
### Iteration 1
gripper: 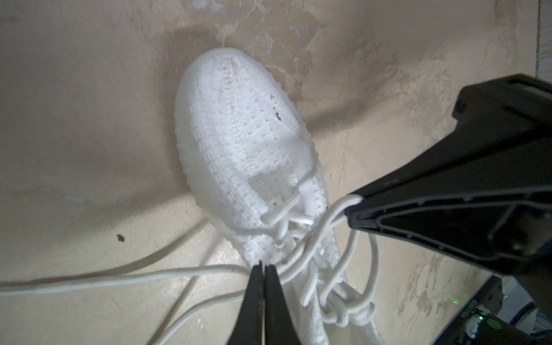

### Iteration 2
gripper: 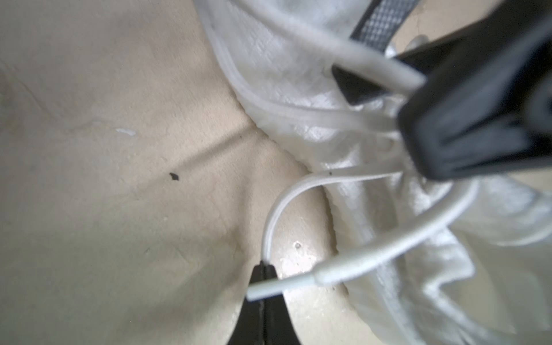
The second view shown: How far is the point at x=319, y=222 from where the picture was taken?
The camera is separated from the point at x=319, y=222 by 122 mm.
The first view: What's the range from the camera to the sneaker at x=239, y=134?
The sneaker at x=239, y=134 has a depth from the camera of 116 mm.
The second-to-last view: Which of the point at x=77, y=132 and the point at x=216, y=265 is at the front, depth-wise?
In the comparison between the point at x=77, y=132 and the point at x=216, y=265, the closer to the camera is the point at x=77, y=132.
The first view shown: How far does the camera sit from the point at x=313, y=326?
Measured from the camera, the point at x=313, y=326 is 108 mm away.
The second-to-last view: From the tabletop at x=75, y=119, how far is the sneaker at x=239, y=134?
The straight-line distance between the tabletop at x=75, y=119 and the sneaker at x=239, y=134 is 92 mm.
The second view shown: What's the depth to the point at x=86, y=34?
The camera is separated from the point at x=86, y=34 by 101 mm.
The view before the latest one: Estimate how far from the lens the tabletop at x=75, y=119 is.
The tabletop at x=75, y=119 sits 108 mm from the camera.
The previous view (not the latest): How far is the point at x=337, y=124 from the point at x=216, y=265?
The distance of the point at x=337, y=124 from the point at x=216, y=265 is about 154 mm.
